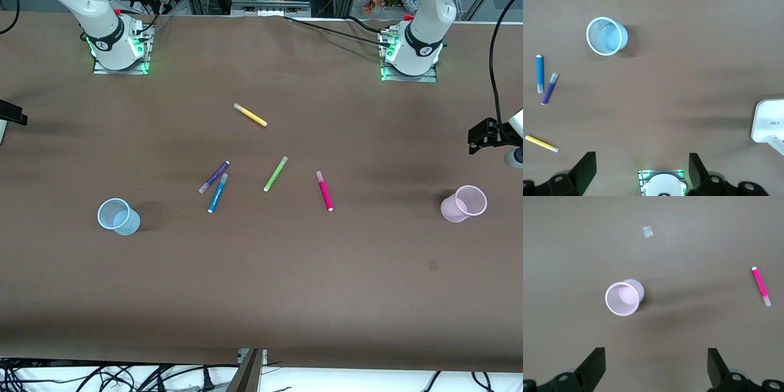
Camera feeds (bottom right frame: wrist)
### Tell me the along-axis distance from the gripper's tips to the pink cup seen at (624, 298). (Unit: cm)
~37.9 cm

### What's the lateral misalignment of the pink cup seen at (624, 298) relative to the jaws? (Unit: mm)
left: 127 mm

